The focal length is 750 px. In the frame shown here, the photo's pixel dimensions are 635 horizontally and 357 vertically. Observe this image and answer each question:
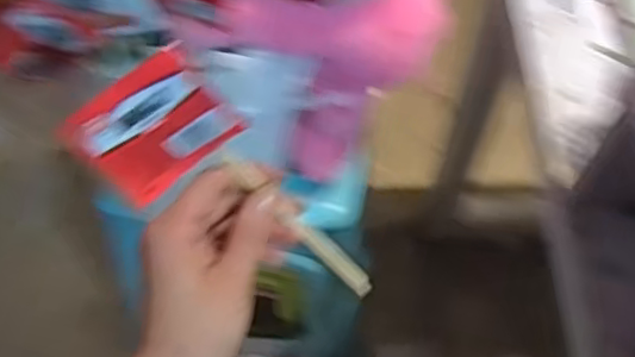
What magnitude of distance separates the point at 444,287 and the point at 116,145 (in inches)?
32.16

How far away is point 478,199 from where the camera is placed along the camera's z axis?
107.7cm

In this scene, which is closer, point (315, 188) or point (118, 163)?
point (118, 163)

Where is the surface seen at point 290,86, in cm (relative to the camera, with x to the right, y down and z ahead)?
(-2.2, -7.3, 60.0)

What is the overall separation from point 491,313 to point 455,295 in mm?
56

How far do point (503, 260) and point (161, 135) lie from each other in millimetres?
797

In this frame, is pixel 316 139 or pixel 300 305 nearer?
pixel 316 139

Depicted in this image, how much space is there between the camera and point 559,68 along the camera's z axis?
637 mm

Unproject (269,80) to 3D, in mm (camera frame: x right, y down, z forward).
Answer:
(-37, -76, 582)

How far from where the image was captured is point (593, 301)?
0.552m

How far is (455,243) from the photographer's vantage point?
109.7 cm

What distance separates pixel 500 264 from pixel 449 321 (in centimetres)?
11.3

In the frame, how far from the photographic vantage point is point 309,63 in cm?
59.5

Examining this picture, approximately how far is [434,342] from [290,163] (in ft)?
1.623

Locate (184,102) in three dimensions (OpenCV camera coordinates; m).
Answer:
(-0.063, -0.036, 0.355)

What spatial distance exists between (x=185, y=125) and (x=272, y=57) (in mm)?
221

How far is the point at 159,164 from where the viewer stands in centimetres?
37.2

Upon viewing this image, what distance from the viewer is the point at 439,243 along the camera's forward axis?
43.58 inches

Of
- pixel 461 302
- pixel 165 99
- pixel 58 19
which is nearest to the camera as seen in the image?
pixel 165 99

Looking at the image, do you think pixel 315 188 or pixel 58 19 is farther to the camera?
pixel 315 188

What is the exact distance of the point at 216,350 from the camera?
0.371 m

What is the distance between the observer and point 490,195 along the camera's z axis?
107.1 centimetres

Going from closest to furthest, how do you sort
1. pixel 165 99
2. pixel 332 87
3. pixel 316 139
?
pixel 165 99, pixel 332 87, pixel 316 139
